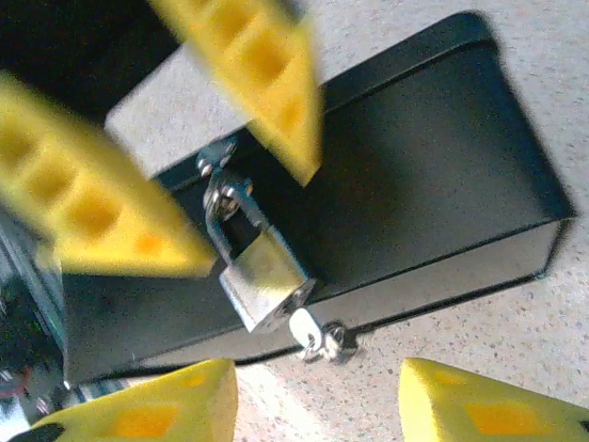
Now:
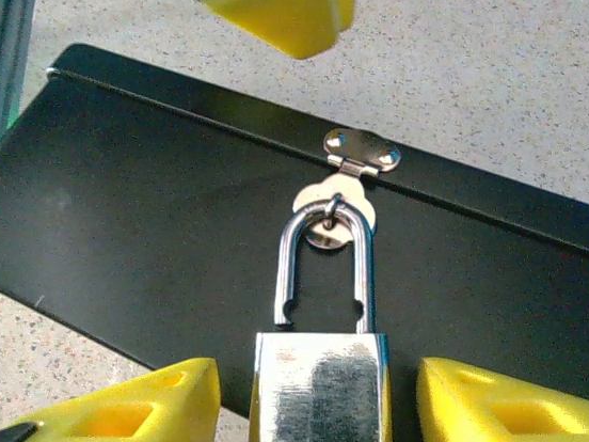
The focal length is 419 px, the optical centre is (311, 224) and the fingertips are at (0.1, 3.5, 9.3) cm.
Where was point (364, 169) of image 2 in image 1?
[221, 163]
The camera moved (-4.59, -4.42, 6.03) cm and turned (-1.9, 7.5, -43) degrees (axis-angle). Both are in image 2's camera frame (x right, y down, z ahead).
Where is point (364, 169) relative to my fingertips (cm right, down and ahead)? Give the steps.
In image 1: (221, 163)
Lens distortion: small
With the camera's turn undone = (221, 163) rotated by (1.9, -7.5, 43) degrees = (240, 81)
Disparity in x = 240 - 364 = -124 px
Pixels from centre = 240 - 311 = -71 px
Depth = (focal length · move right - pixels from centre · move ahead) / disparity = (419 · (-4.59) - (-71) · 6.03) / (-124) = (-1923.21 - (-428.13)) / (-124) = -1495.08 / (-124) = 12.1 cm
Right of the camera = (x - centre x) · depth / focal length = (364 - 311) · 12.1 / 419 = 1.5 cm
Down from the camera = (y - centre y) · depth / focal length = (169 - 224) · 12.1 / 419 = -1.6 cm
Offset = (right, down, depth) - fingertips = (1.5, -1.6, 12.1) - (0.1, 3.5, 9.3) = (1.4, -5.1, 2.8) cm
If I closed now, would that point be between the fingertips? no
